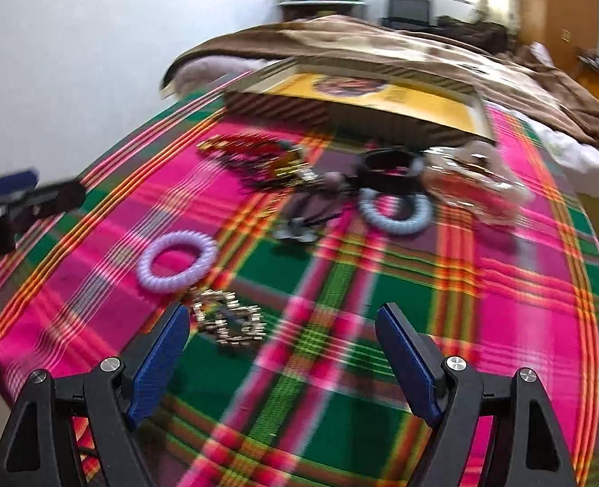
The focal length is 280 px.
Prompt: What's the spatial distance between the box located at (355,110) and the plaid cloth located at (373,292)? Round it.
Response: 0.19 meters

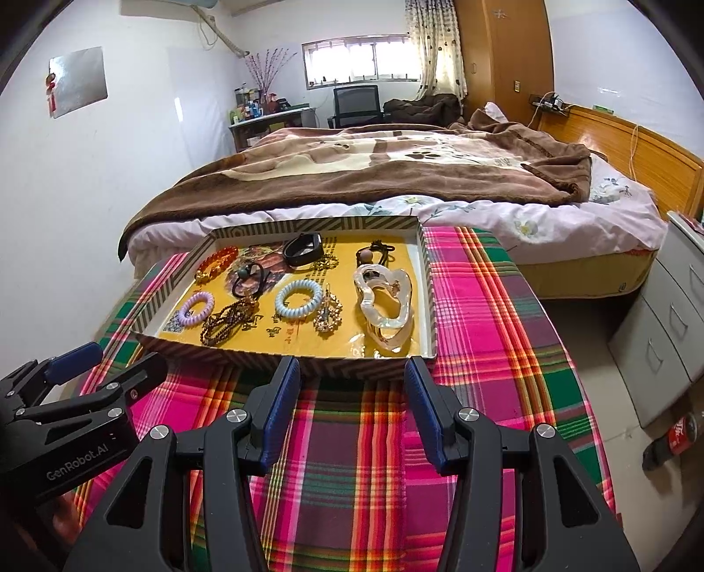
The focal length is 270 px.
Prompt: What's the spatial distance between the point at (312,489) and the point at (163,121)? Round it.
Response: 2.08 meters

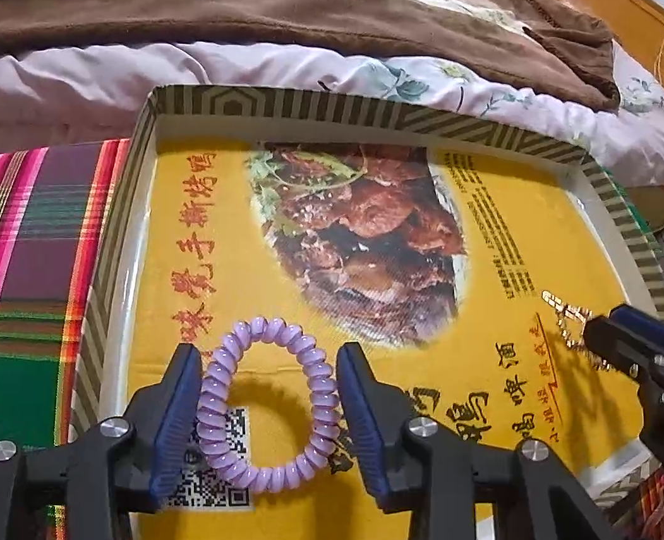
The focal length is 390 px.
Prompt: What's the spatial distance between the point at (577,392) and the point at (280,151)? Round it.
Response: 0.21 meters

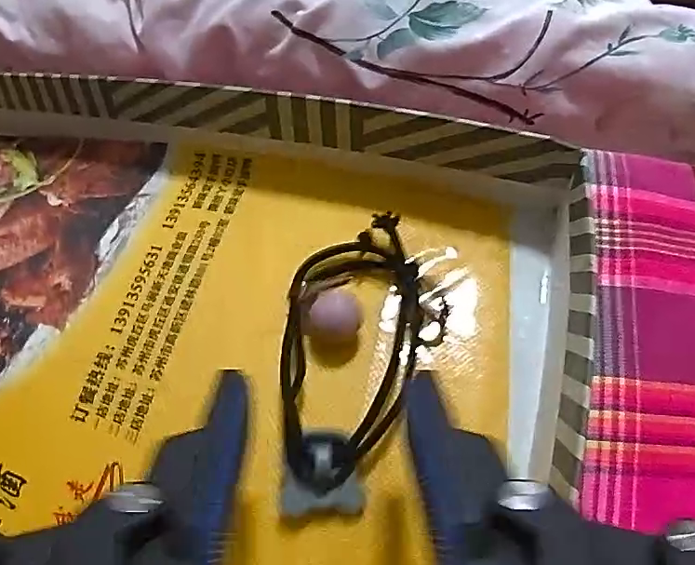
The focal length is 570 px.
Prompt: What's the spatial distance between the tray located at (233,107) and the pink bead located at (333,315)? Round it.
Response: 0.08 meters

